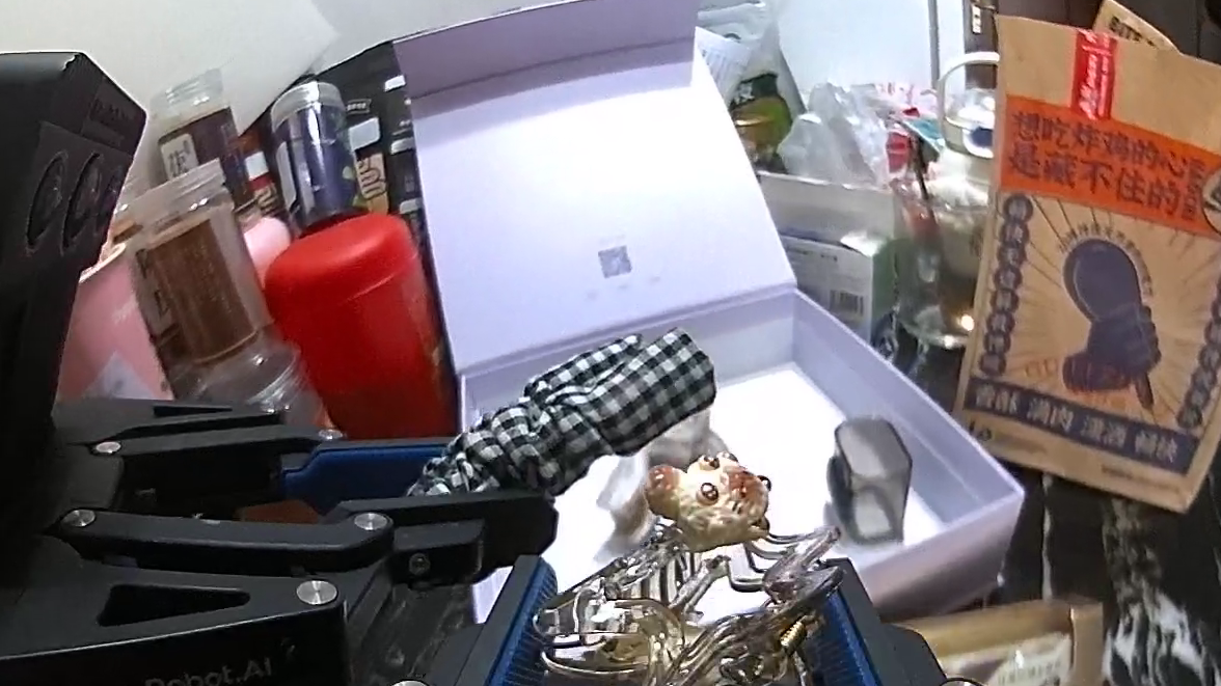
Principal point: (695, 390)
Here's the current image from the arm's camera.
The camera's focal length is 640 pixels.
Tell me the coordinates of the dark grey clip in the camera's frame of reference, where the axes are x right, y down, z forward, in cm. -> 8.3, 3.9, 27.7
